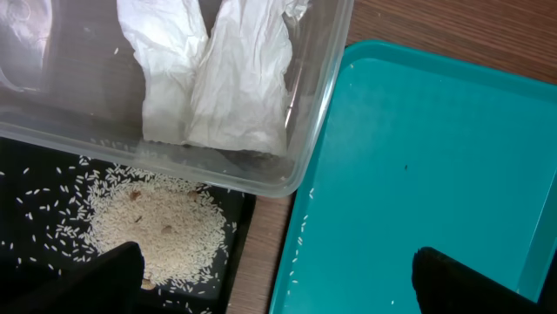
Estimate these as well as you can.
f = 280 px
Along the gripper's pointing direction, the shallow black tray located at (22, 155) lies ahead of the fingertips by 179 millimeters.
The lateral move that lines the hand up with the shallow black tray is 254 millimeters left.
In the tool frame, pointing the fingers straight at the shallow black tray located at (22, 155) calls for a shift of 254 millimeters left and 48 millimeters down.
